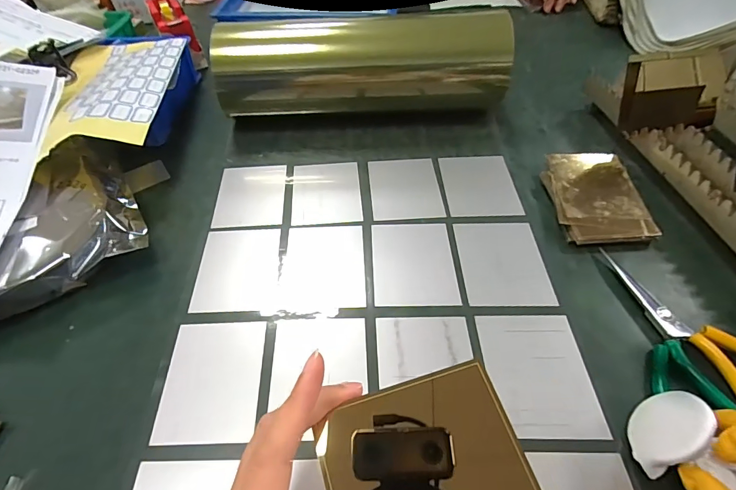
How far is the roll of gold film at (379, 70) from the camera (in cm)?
52.3
